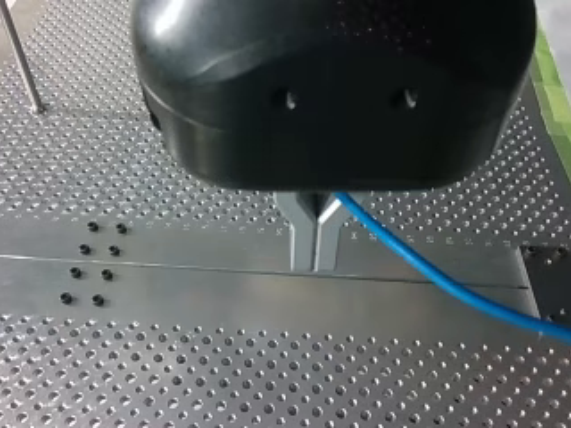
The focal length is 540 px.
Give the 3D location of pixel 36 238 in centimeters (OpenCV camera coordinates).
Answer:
(-25.8, 2.5, 55.9)

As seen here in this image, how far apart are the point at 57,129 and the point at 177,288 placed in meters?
0.295

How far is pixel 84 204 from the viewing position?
594 millimetres

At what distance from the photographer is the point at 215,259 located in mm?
549

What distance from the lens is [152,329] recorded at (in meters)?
0.495

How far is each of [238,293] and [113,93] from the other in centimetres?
36.7

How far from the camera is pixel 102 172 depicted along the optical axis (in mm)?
628

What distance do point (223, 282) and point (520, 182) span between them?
1.200 feet

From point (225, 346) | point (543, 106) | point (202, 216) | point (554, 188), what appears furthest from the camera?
point (543, 106)

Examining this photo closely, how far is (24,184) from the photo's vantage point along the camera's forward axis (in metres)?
0.610

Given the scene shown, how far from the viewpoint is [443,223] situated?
0.593 metres

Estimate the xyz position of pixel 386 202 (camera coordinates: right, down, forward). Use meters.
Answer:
(0.113, -0.013, 0.611)

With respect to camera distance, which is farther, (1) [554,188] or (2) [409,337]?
(1) [554,188]

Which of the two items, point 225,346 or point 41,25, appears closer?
point 225,346

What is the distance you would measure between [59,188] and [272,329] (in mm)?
299

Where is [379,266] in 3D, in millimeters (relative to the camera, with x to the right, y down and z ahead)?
(95, 53, 550)

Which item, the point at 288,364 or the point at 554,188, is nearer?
the point at 288,364

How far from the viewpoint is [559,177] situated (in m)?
0.647

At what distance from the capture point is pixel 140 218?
0.583 m

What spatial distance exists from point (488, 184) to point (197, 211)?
0.335m

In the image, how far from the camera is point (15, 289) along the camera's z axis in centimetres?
51.6

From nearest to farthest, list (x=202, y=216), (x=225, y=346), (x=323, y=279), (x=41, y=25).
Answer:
(x=225, y=346) < (x=323, y=279) < (x=202, y=216) < (x=41, y=25)

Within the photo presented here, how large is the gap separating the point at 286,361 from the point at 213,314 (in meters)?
0.083
